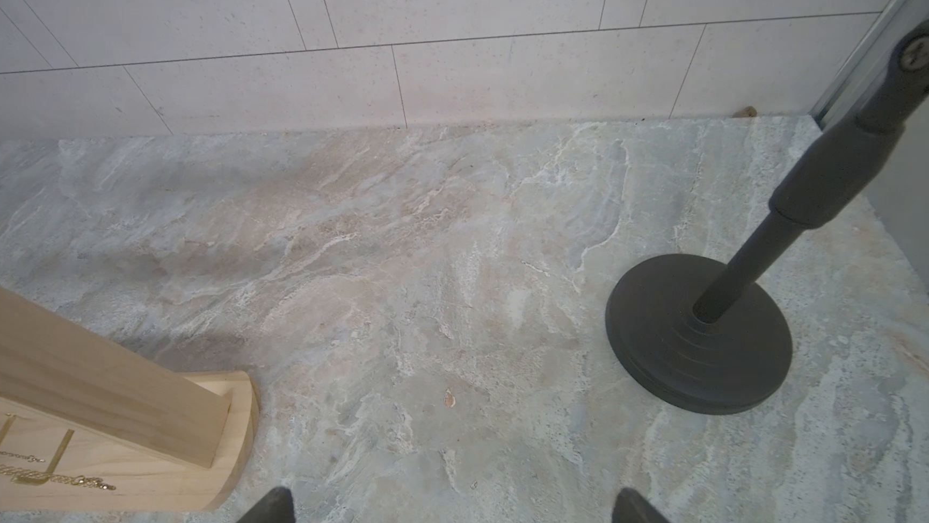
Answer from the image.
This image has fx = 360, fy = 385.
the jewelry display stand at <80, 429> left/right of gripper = left
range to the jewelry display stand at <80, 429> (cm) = 17.0
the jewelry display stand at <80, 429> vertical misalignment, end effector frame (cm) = down 4.0
